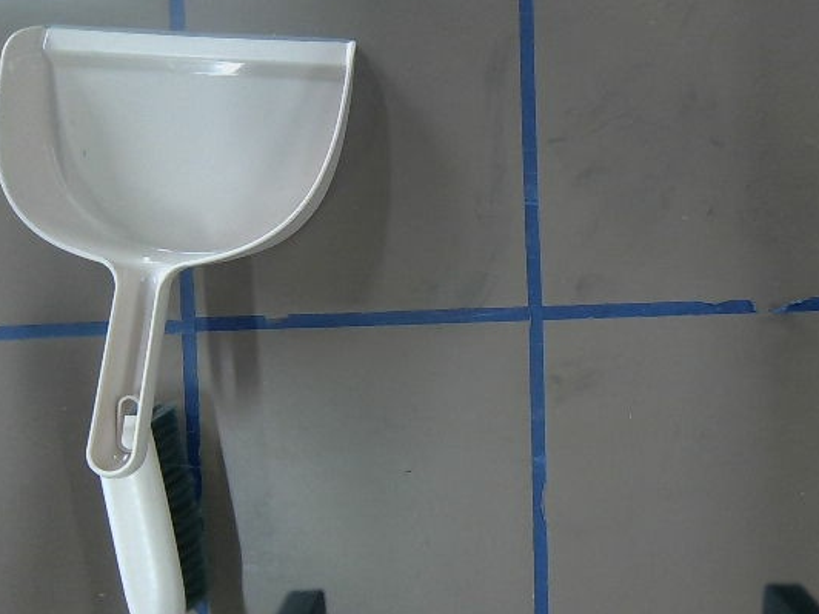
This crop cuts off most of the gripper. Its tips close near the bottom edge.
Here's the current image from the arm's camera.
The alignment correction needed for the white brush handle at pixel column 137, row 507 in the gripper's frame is 9.3 inches left and 2.9 inches down.
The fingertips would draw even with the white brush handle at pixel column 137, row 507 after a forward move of 11.4 inches.
